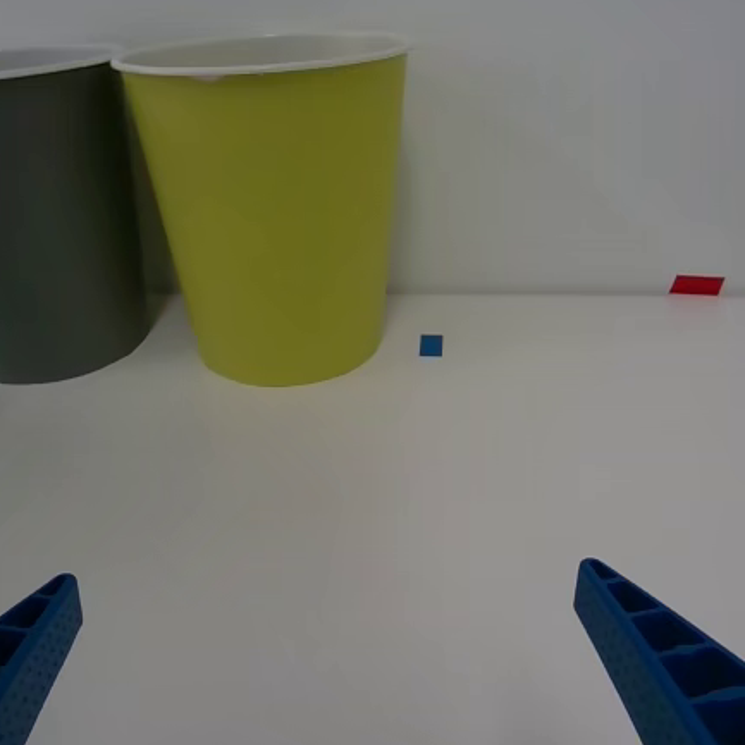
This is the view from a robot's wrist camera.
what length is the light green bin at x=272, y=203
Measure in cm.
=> 28.4 cm
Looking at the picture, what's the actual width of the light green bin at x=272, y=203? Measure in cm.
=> 16.7 cm
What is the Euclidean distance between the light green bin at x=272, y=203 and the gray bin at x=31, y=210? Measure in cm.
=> 18.4 cm
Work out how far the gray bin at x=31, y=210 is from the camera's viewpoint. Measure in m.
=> 0.487 m
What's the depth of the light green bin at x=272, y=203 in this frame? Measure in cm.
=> 44.1 cm
